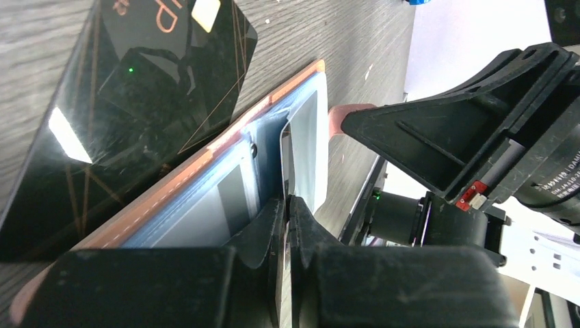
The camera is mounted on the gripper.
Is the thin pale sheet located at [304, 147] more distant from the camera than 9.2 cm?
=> Yes.
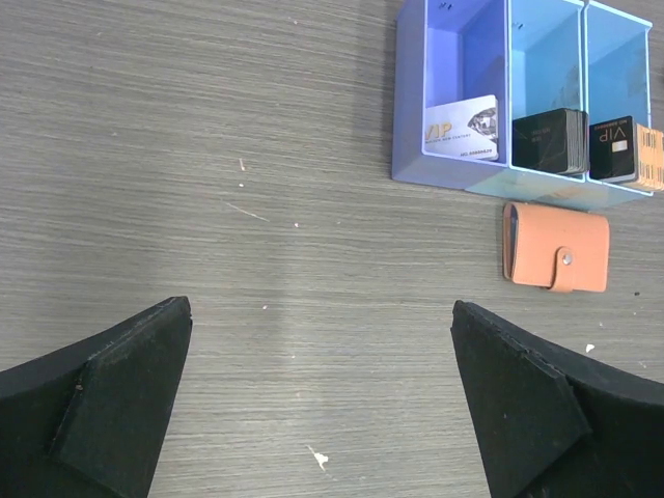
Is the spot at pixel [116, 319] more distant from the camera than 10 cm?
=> Yes.
